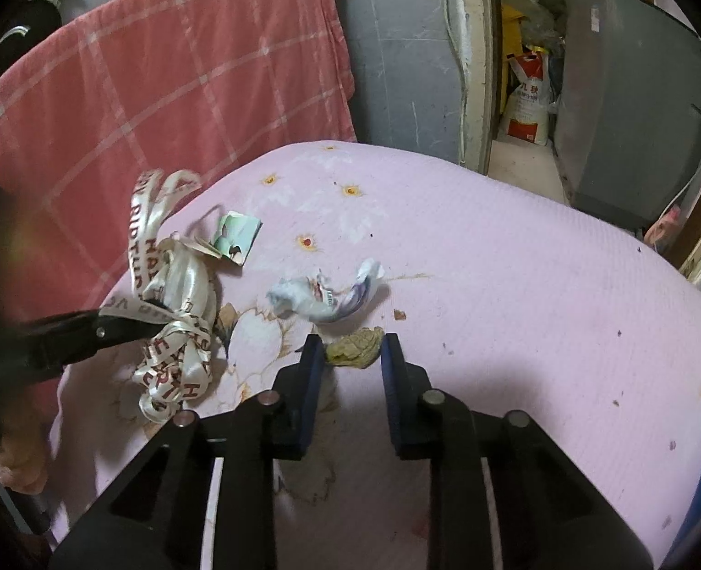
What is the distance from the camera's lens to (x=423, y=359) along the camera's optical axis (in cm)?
11.5

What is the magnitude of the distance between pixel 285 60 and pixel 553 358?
426mm

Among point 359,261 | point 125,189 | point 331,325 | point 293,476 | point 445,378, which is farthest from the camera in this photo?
point 125,189

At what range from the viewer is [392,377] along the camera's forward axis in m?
0.086

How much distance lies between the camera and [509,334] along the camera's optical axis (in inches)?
4.30

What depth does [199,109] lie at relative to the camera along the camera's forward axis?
22.7 centimetres

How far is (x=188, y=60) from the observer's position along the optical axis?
0.182 metres

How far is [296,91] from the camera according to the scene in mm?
332

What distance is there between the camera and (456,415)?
0.217 ft

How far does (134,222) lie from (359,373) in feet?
0.434

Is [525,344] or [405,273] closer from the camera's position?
[525,344]

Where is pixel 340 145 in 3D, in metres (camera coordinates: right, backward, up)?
(-0.009, -0.229, 0.124)

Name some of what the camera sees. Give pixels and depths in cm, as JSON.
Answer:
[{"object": "table", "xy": [514, 267], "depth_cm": 12.9}, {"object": "tan scrap", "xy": [354, 347], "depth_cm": 12.0}]

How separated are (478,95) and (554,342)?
50.4cm

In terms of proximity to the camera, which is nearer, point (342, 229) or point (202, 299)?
point (202, 299)

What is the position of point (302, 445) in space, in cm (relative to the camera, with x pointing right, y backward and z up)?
(-1.2, -6.3, -4.1)

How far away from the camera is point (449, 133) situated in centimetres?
49.1

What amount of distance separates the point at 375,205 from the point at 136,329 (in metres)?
0.154
